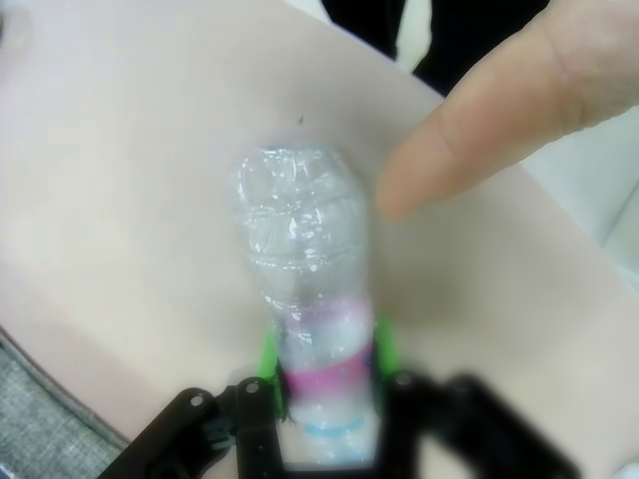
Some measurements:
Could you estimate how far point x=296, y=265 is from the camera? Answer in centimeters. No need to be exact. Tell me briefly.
Roughly 13cm from the viewpoint.
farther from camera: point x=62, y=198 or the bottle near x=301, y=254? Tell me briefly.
It would be point x=62, y=198.
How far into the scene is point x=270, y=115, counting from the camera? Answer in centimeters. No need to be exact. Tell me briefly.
16cm.
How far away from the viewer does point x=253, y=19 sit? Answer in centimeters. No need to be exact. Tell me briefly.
Approximately 15cm.
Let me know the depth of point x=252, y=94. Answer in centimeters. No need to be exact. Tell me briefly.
The depth is 15cm.
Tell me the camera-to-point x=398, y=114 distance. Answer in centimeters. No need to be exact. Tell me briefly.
The camera is 15cm from point x=398, y=114.
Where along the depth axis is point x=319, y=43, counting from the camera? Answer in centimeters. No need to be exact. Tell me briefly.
Roughly 15cm from the viewpoint.
